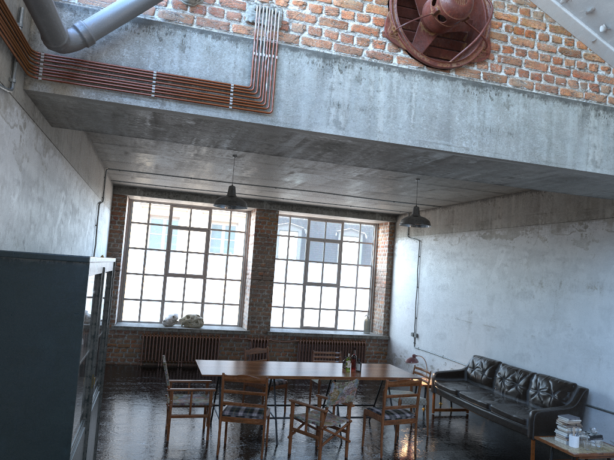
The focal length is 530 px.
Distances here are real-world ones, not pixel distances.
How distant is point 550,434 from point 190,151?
616 centimetres

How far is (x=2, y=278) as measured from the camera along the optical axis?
3.13m

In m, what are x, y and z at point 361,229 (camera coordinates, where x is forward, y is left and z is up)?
(14.17, -1.46, 0.02)

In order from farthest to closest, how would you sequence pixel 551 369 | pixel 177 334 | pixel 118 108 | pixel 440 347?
pixel 177 334, pixel 440 347, pixel 551 369, pixel 118 108

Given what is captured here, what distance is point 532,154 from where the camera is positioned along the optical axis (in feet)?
15.9

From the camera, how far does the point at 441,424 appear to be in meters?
8.52

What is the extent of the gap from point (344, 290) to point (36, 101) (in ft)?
35.1

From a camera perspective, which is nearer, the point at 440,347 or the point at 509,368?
the point at 509,368

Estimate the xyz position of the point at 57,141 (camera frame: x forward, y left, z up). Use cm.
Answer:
(506, 238, 84)

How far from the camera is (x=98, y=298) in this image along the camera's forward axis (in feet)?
14.0

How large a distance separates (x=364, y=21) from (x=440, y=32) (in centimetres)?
72

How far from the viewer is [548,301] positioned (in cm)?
812

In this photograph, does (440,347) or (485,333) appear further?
(440,347)

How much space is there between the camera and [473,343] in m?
9.88

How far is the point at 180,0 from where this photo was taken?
414 centimetres

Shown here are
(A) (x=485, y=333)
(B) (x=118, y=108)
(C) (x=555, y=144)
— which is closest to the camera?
(B) (x=118, y=108)

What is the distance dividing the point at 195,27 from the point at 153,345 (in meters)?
8.83

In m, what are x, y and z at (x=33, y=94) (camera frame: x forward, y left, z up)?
(3.81, 1.96, 0.97)

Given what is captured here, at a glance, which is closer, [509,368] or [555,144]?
[555,144]

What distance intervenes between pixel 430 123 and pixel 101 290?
10.2 ft

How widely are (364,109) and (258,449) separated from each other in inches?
181

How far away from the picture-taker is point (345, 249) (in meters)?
14.0

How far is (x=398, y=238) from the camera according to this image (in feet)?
43.7
